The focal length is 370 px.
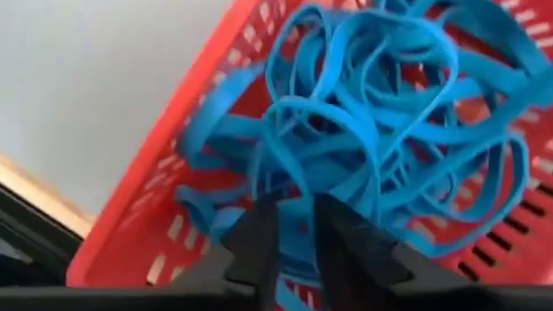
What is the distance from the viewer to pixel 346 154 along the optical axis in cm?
11.9

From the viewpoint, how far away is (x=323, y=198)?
103 millimetres

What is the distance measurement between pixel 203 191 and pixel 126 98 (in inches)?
1.80

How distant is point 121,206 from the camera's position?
0.091 m

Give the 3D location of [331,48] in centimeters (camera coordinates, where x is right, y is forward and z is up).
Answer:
(1.6, 10.8, 3.1)

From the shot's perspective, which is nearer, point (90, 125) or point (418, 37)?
point (418, 37)

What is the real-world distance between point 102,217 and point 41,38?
0.264ft

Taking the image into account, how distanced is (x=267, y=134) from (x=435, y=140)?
0.053 meters

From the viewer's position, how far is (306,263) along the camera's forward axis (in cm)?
12.9

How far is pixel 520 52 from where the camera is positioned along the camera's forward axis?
12.5 cm

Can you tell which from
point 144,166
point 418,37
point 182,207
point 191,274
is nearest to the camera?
point 191,274

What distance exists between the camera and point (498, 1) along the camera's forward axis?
0.125 metres

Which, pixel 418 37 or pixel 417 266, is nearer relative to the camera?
pixel 417 266

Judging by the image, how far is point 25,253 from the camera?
15.4cm

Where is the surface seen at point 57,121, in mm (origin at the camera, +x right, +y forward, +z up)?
(-84, 138, 13)

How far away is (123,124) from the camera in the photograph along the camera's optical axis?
0.460 feet

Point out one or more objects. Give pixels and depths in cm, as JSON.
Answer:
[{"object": "red basket", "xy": [153, 225], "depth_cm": 12.7}]

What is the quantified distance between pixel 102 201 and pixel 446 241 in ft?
0.434
